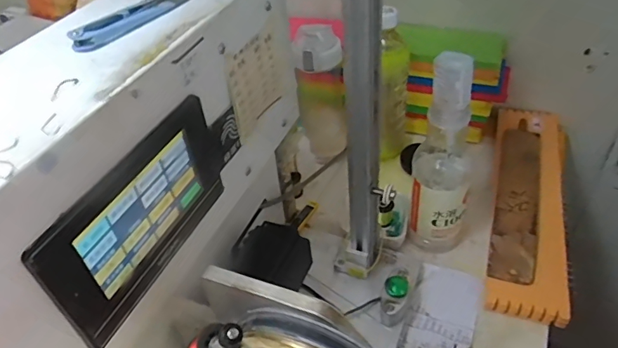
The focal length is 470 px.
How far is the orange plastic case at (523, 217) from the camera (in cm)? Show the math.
Endpoints: (541, 112), (527, 320)
Actual size: about 26.0 cm
Size in pixels = sqrt((541 - 527)^2 + (320 - 112)^2) = 208 px
Depth = focal length * actual size / size in pixels = 470 * 26.0 / 208 = 58.8 cm
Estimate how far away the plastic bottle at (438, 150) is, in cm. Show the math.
Endpoints: (444, 51), (438, 251)
Actual size: about 21.0 cm
Size in pixels = sqrt((444 - 438)^2 + (251 - 51)^2) = 200 px
Depth = focal length * actual size / size in pixels = 470 * 21.0 / 200 = 49.4 cm
